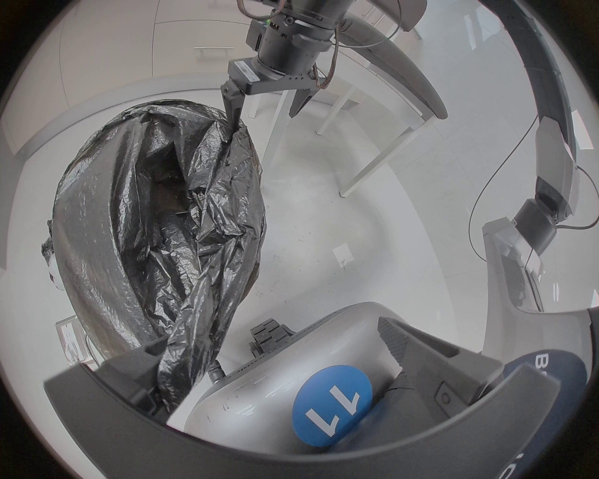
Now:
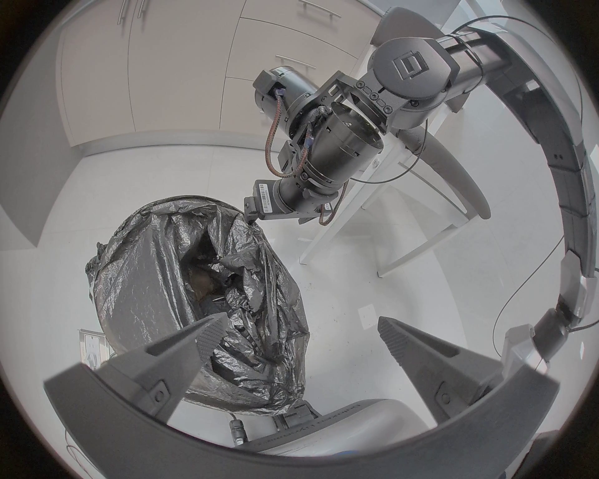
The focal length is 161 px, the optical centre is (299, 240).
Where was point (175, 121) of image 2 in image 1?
[106, 82]
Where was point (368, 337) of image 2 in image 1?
[338, 255]
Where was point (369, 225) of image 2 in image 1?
[326, 149]
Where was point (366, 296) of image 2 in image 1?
[330, 215]
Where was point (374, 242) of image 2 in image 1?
[333, 164]
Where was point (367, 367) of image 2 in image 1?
[343, 285]
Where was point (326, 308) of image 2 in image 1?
[289, 229]
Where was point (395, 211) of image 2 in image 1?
[353, 137]
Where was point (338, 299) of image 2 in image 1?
[301, 219]
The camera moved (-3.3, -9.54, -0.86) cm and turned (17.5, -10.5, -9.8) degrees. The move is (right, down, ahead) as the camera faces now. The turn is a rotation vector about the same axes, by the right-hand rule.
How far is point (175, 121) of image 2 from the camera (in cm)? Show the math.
Same point in image 1: (106, 82)
Lens distortion: too large to triangulate
Depth by eye ≈ 45.1 cm
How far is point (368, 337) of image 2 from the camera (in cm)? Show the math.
Same point in image 1: (338, 255)
Lens distortion: too large to triangulate
Depth by eye ≈ 46.5 cm
